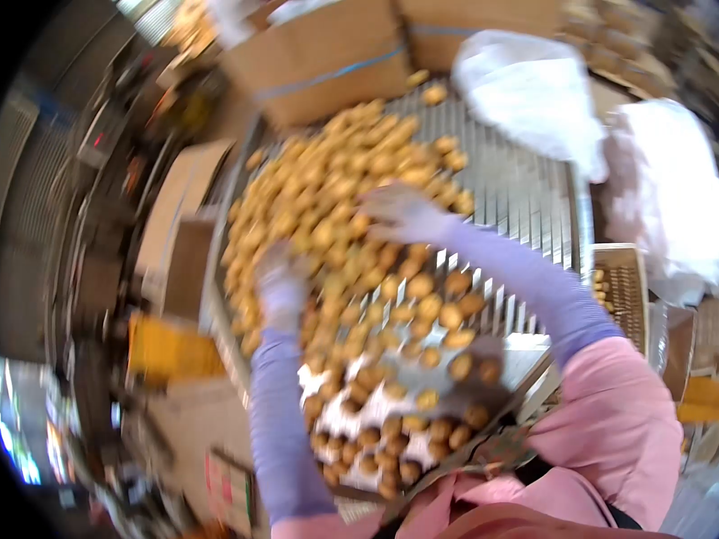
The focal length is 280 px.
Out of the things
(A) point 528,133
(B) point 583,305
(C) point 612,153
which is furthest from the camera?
(C) point 612,153

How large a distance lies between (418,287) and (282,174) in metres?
0.43

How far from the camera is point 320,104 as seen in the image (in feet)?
2.35

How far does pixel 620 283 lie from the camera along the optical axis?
0.70 m

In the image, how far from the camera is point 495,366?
52.3 centimetres

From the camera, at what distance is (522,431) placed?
260 mm

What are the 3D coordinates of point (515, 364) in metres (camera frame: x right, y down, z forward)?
(0.339, 0.214, 0.513)

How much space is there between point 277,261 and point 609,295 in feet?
3.87

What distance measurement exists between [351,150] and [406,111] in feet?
0.82

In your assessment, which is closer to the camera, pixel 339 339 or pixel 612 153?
pixel 339 339

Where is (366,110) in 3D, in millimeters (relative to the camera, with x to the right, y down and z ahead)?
(9, -452, 693)

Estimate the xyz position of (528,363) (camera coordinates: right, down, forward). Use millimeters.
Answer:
(368, 211, 502)

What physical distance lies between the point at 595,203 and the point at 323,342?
1.29 m

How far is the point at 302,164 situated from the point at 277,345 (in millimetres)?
438

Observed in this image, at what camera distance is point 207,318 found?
2.401 ft

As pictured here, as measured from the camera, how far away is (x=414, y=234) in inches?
17.20

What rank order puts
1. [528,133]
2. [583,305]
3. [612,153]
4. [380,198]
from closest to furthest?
[583,305]
[380,198]
[528,133]
[612,153]

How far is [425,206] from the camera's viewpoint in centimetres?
43.4

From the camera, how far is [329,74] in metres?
0.57

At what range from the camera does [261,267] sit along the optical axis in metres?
0.51

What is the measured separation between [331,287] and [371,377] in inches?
8.58

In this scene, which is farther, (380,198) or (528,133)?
(528,133)
